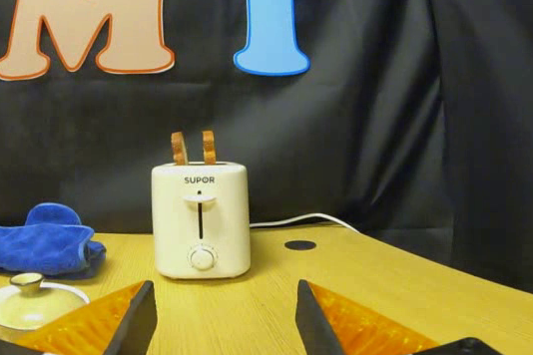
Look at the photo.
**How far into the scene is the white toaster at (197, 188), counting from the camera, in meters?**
0.39 meters

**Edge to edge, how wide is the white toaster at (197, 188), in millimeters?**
124 millimeters

